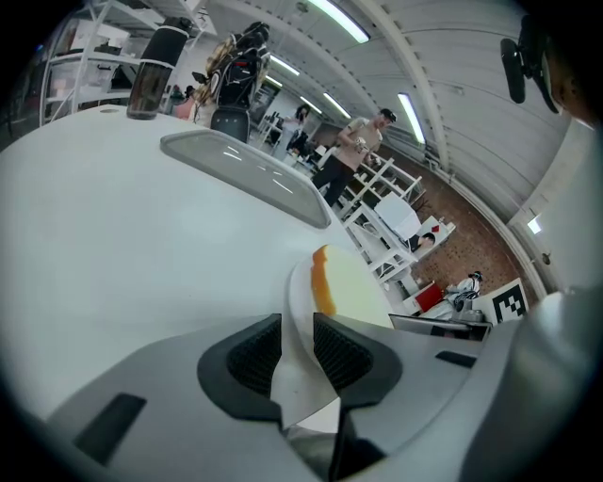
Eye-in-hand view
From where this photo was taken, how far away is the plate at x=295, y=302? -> roughly 4.8 in
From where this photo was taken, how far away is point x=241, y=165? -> roughly 10.4 in
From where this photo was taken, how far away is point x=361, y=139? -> roughly 54.5 in
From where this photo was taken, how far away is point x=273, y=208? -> roughly 8.9 in
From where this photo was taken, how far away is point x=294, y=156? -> roughly 124.4 in
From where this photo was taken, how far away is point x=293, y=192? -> roughly 12.8 in
